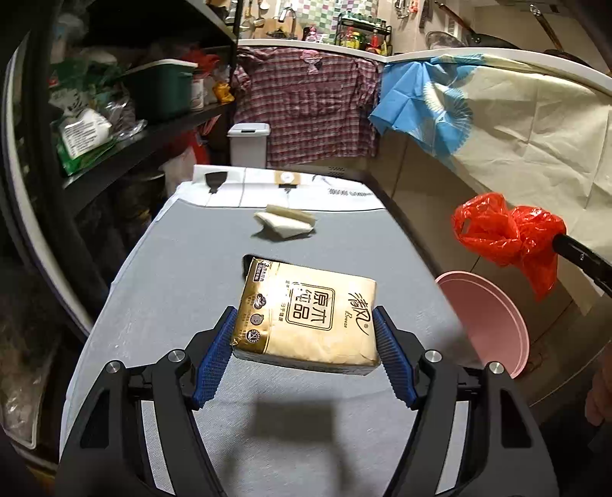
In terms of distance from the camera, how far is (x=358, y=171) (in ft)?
4.626

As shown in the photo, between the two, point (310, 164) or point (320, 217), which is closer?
point (320, 217)

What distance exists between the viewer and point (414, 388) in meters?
0.062

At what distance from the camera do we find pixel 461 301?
0.431 metres

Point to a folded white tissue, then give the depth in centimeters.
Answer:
(284,225), 36.2 centimeters

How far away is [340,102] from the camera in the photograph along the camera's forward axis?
1084 millimetres

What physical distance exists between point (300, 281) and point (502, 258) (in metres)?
0.169

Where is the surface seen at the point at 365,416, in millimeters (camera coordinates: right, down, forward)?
(54, 154, 171)

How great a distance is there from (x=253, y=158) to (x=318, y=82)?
544 mm

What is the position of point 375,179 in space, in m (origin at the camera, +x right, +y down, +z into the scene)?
(0.401, -0.405, 1.297)

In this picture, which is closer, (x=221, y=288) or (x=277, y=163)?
(x=221, y=288)

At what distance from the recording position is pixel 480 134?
0.441m

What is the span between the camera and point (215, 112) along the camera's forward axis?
0.761 meters

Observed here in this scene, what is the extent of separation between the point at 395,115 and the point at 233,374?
102.5 centimetres

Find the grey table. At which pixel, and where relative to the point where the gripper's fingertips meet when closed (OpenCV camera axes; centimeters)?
(172,298), offset (-16.2, 2.5, 11.9)

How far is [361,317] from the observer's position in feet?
0.368

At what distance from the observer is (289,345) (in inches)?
3.94

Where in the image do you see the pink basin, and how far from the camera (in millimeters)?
(489, 320), 388 millimeters

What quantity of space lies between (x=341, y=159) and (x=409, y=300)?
48.01 inches

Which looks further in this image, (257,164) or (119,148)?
(257,164)

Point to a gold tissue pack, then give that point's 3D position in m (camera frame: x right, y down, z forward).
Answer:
(309, 317), at (0.001, 0.032, 0.109)
